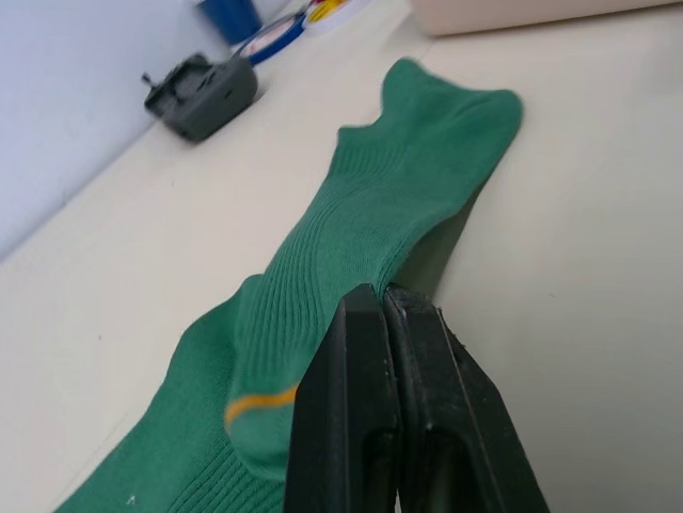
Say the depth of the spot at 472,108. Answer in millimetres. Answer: 203 mm.
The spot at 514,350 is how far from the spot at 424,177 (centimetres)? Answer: 8.7 cm.
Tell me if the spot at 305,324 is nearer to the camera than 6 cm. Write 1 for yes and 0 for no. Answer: 0
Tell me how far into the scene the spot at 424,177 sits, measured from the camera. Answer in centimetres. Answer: 18.8 cm.
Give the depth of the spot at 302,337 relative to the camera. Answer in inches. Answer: 4.7 in.
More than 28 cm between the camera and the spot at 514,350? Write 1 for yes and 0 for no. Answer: 0
